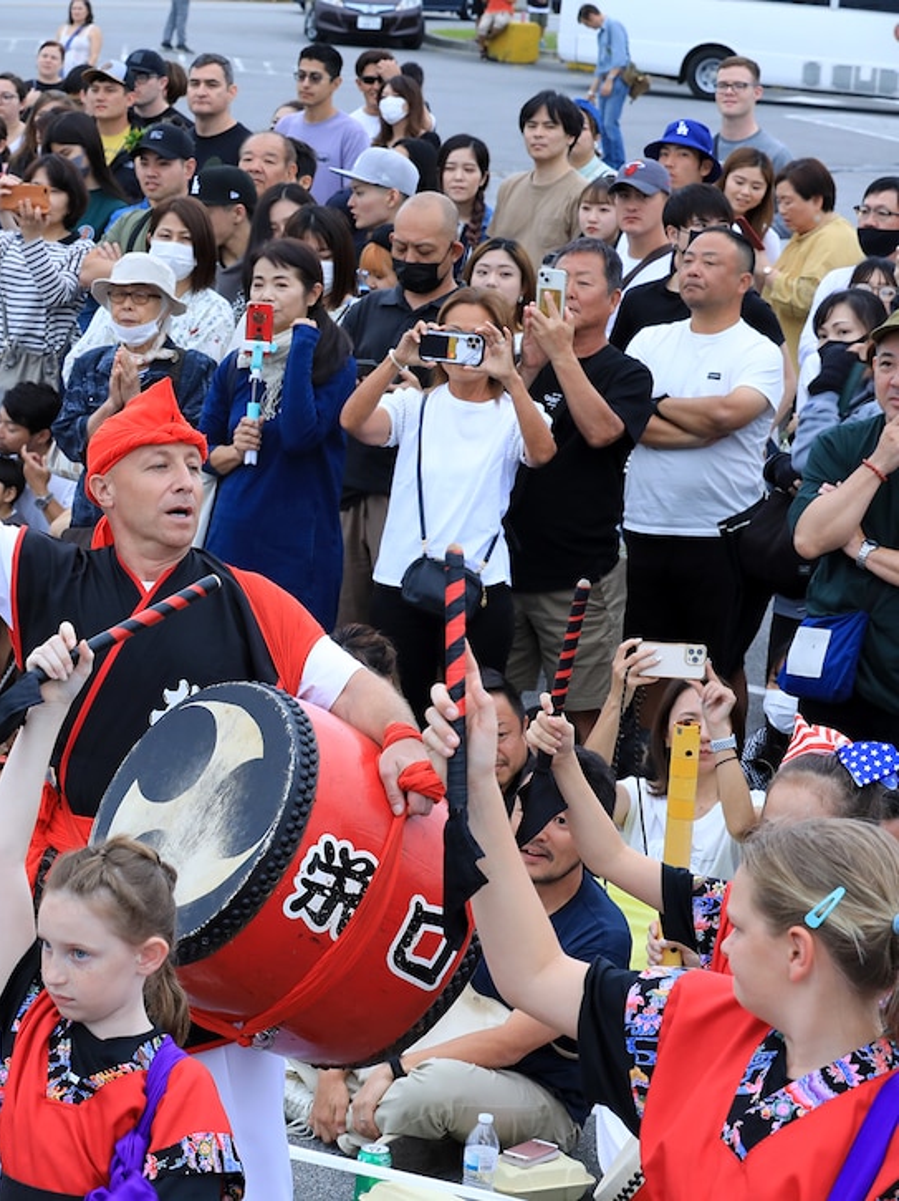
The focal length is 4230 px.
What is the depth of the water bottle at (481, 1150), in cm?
999.2
